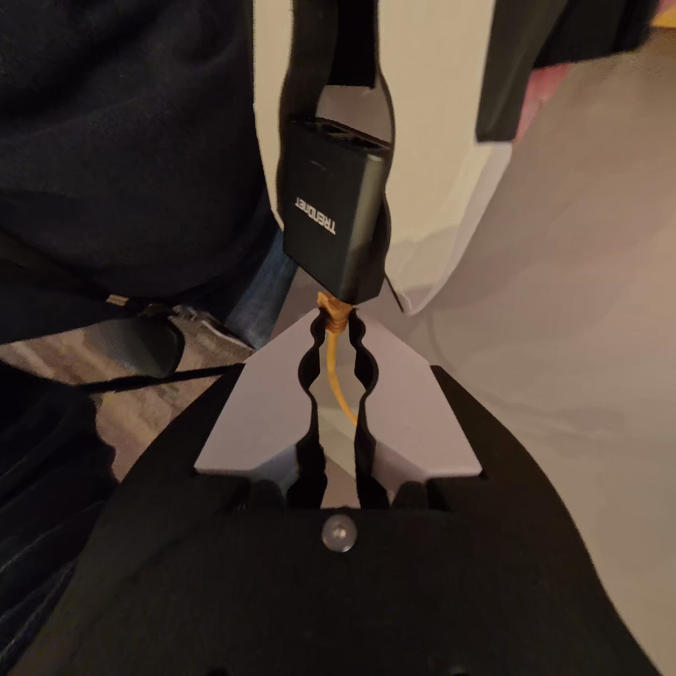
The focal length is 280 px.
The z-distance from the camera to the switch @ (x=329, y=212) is 9.7 centimeters.
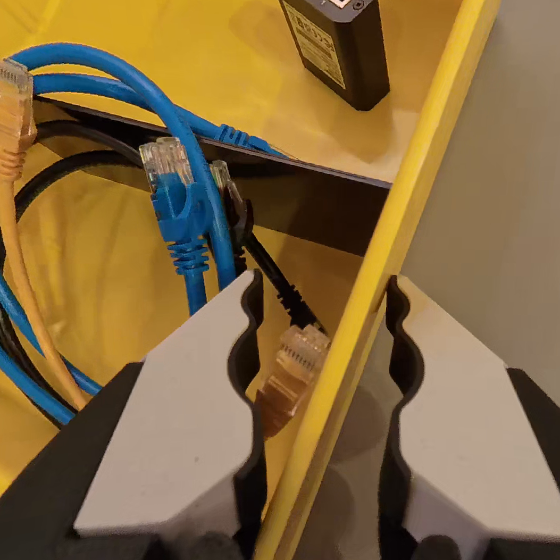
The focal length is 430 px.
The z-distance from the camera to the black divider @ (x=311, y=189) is 15.1 centimeters.
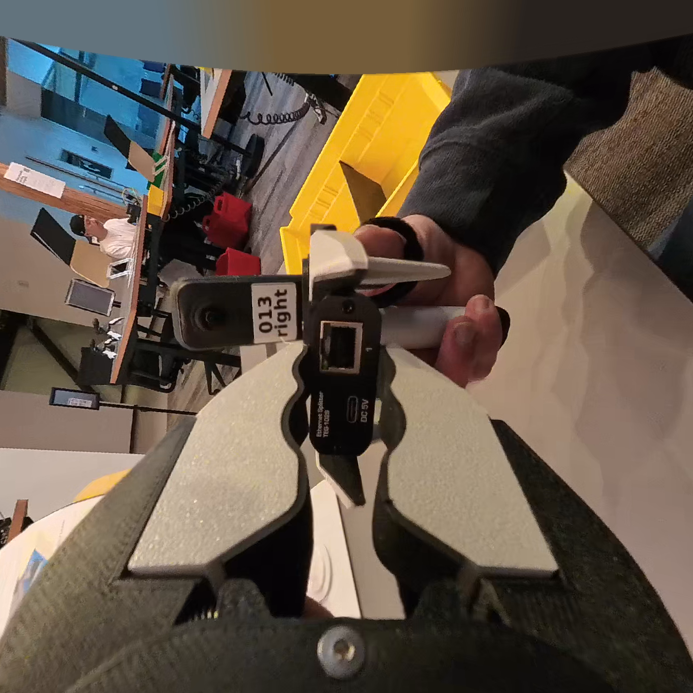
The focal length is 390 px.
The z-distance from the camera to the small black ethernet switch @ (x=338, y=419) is 12.6 centimeters.
